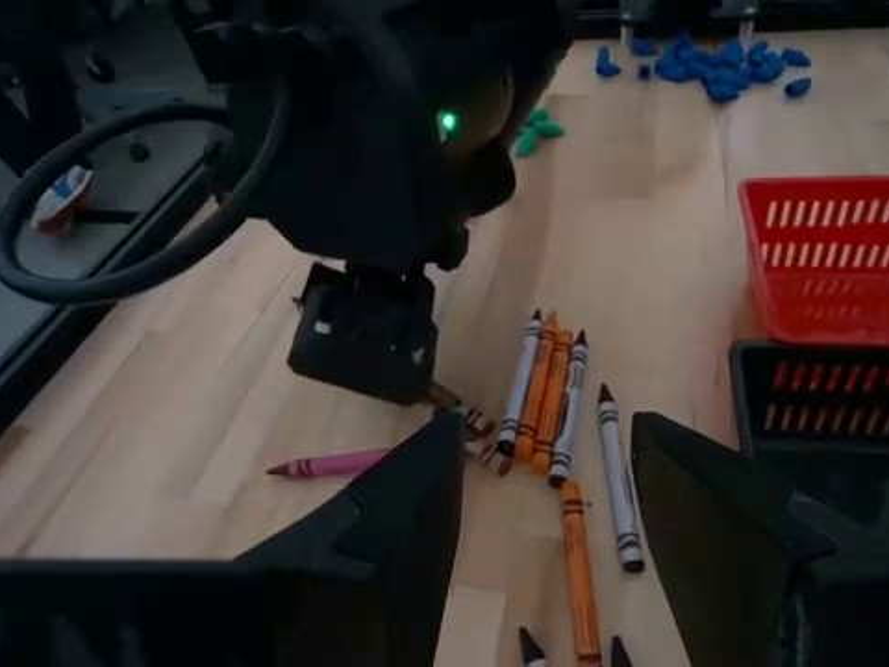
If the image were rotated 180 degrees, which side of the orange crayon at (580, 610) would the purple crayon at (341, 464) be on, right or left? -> Right
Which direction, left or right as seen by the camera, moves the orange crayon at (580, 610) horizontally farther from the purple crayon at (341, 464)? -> Right
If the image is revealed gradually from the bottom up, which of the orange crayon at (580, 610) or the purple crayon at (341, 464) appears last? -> The purple crayon
